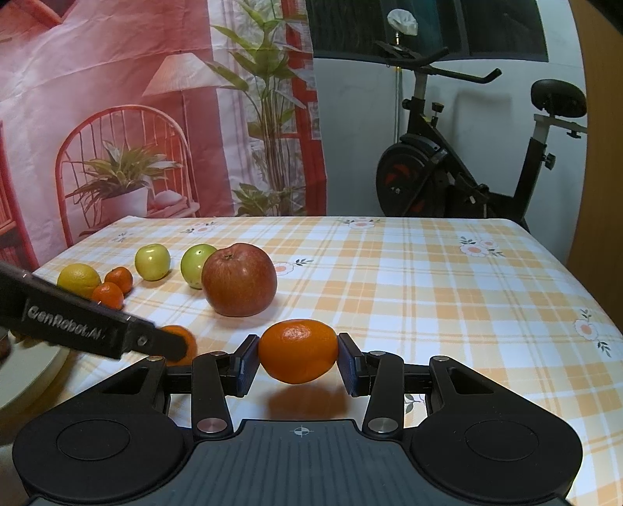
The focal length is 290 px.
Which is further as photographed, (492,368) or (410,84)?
(410,84)

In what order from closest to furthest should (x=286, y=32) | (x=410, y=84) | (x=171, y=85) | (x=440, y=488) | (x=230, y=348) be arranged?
(x=440, y=488), (x=230, y=348), (x=171, y=85), (x=286, y=32), (x=410, y=84)

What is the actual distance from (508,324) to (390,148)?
4.226ft

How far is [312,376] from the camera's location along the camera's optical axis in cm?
13.0

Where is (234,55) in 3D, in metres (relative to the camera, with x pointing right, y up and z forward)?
(-0.197, 0.676, 0.701)

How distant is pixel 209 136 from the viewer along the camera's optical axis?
0.776 m

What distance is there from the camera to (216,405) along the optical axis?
6.6 centimetres

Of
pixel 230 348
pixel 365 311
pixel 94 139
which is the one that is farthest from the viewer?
pixel 94 139

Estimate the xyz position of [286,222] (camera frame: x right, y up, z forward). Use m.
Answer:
(-0.018, 0.081, 0.468)

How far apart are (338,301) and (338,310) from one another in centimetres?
1.3

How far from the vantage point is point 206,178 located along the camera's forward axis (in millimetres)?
825

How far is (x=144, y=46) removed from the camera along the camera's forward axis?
537 millimetres

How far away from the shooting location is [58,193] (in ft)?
1.837

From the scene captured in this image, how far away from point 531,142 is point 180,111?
1.087 metres

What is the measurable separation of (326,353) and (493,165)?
1351 millimetres

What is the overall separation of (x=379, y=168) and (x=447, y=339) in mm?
1362

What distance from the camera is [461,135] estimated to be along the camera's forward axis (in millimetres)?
1141

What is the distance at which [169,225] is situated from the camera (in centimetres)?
54.3

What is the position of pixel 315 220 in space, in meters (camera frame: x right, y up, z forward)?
(0.027, 0.084, 0.464)

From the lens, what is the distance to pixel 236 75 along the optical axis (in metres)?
0.738

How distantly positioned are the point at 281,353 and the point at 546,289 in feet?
0.924

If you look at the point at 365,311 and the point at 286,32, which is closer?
the point at 365,311

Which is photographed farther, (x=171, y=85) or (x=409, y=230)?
(x=171, y=85)
